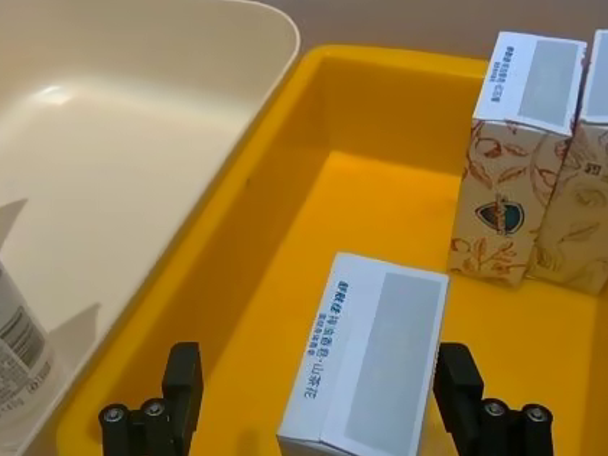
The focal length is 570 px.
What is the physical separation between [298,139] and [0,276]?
15.6 cm

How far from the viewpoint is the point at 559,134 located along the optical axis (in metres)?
0.204

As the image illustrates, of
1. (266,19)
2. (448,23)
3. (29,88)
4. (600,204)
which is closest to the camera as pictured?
(600,204)

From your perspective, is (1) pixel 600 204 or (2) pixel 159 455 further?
(1) pixel 600 204

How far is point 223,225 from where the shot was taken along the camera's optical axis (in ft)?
0.775

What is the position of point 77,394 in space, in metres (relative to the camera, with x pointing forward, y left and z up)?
(0.183, 0.075, -0.055)

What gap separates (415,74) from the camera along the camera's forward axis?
294mm

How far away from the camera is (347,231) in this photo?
31.3 cm

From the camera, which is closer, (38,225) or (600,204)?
(600,204)

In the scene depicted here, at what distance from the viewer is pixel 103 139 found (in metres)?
0.390

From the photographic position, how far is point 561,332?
0.261 m

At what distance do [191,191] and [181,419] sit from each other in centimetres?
22.2

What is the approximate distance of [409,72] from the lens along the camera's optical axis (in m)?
0.294

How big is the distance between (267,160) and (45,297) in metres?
0.150

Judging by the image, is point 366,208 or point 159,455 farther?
point 366,208

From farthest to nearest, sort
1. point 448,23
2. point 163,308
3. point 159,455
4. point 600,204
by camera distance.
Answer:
point 448,23 → point 600,204 → point 163,308 → point 159,455

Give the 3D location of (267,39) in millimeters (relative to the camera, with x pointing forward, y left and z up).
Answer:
(337, 21, 111)

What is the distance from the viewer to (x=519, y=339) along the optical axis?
0.859 ft

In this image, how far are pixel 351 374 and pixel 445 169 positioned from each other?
0.206 meters

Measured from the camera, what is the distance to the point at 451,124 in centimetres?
30.6

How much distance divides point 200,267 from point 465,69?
16.5 cm

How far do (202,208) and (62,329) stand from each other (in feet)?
0.395

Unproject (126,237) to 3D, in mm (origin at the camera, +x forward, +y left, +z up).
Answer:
(330, 104, -6)
